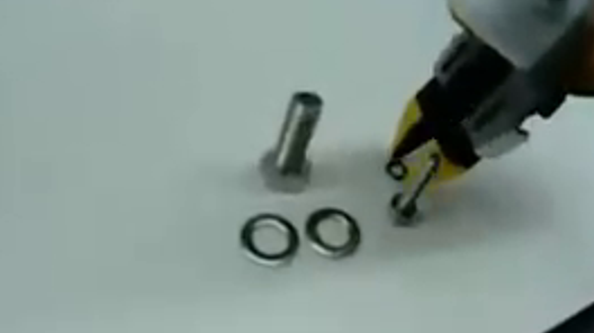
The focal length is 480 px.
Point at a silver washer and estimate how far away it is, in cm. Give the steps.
Pixel: (259, 223)
Endpoints: (241, 239), (298, 239)
Size in the image = 298 − 241 = 57 px
True size ≈ 3.5 cm
Distance = focal length × true size / size in the image = 480 × 3.5 / 57 = 29.5 cm
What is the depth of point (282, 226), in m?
0.298
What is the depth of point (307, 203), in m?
0.314
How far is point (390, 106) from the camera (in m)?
0.394
